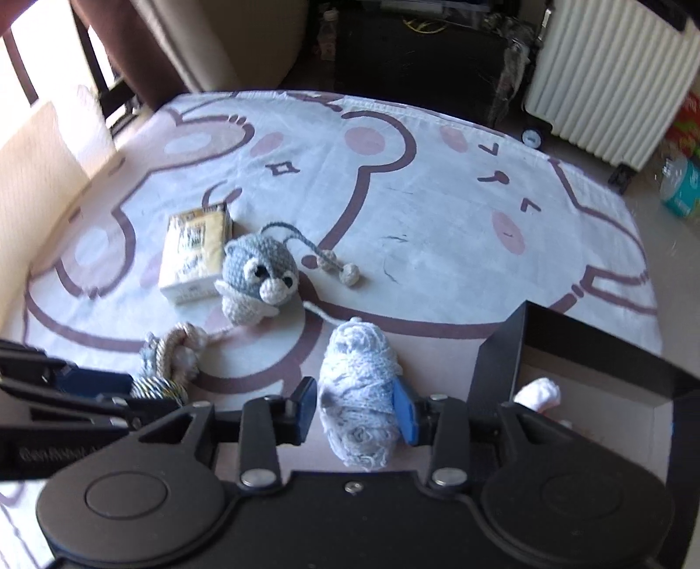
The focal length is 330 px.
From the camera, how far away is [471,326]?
223 mm

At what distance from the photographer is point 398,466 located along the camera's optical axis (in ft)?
0.583

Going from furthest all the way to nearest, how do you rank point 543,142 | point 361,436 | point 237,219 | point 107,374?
point 543,142 → point 237,219 → point 107,374 → point 361,436

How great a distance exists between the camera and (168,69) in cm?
33.0

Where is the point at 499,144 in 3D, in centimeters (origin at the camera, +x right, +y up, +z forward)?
(16.5, 18.5, 31.9)

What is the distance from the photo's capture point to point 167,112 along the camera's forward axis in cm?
36.9

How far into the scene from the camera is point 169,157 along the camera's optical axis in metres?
0.313

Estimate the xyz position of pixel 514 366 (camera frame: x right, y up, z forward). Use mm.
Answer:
(75, -29, 140)

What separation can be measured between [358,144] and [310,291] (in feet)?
0.593

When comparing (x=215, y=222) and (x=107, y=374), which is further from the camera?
(x=215, y=222)

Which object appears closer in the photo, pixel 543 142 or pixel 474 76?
pixel 474 76

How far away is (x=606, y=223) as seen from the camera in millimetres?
285

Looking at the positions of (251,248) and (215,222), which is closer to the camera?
(251,248)

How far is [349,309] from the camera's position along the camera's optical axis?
0.226 metres

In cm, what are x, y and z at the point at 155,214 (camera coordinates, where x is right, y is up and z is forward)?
(-19.9, 8.9, 26.9)

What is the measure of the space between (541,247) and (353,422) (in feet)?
0.776

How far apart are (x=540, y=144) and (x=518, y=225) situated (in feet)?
1.723

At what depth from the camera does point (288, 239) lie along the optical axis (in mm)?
250

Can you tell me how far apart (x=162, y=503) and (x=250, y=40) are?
0.649 meters

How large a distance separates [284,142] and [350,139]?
0.071m

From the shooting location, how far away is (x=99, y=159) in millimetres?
335

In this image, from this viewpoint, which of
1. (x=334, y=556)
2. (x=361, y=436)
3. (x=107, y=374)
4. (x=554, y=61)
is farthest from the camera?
(x=554, y=61)

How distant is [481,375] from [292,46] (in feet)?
2.585
